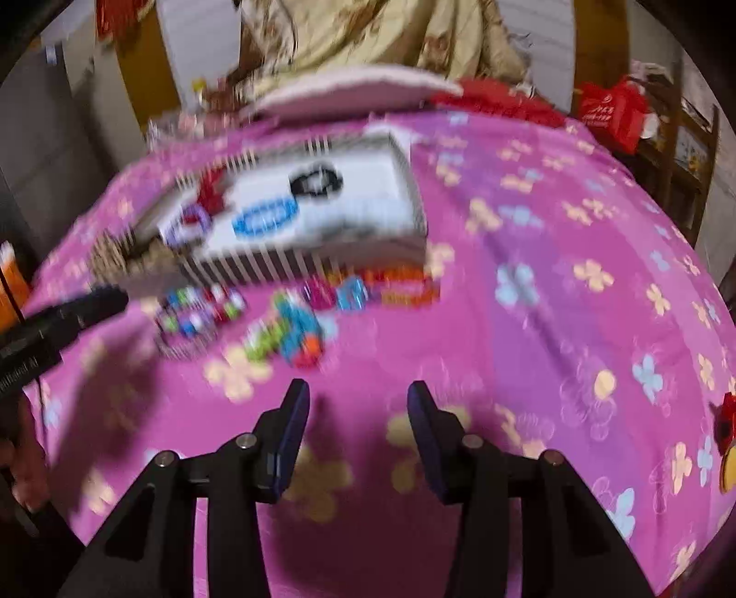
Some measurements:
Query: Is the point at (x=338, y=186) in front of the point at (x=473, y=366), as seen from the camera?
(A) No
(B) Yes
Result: A
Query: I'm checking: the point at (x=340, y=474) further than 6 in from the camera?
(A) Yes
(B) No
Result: B
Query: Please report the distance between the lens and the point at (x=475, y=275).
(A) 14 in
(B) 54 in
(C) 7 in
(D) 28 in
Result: C
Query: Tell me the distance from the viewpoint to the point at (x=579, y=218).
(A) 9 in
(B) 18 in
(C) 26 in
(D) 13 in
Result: A
